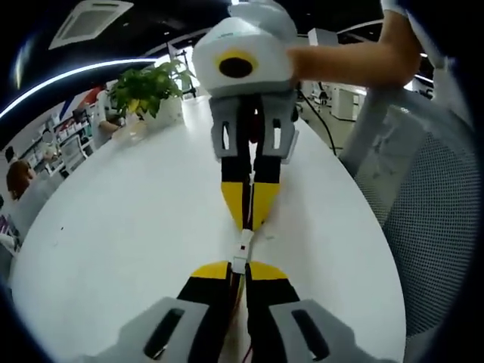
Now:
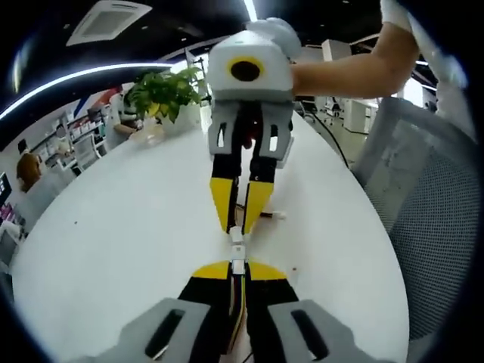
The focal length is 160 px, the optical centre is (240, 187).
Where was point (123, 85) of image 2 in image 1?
[107, 83]
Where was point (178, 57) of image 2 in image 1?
[161, 52]
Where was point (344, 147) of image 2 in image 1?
[333, 134]
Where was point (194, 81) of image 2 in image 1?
[174, 74]
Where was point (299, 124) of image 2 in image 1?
hidden
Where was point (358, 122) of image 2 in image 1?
[346, 110]
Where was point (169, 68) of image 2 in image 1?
[153, 63]
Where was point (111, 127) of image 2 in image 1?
[97, 125]
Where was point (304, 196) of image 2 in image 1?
[288, 189]
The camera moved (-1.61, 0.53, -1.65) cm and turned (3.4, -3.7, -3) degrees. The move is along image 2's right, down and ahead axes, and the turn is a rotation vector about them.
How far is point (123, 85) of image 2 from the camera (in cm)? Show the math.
Same point in image 1: (107, 83)
Lens distortion: too large to triangulate
Estimated depth ≈ 378.7 cm
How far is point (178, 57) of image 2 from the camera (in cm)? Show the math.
Same point in image 1: (161, 52)
Lens distortion: too large to triangulate
Estimated depth ≈ 388.2 cm
